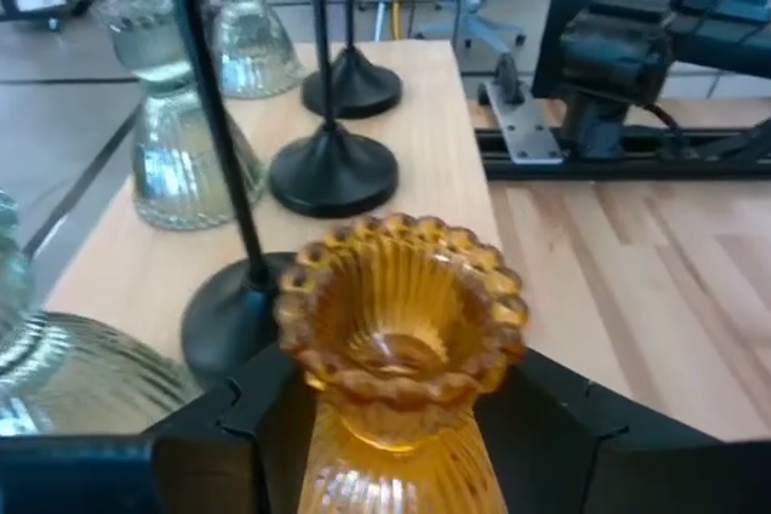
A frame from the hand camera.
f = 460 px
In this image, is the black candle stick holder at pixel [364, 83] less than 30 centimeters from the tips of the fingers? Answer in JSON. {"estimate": true}
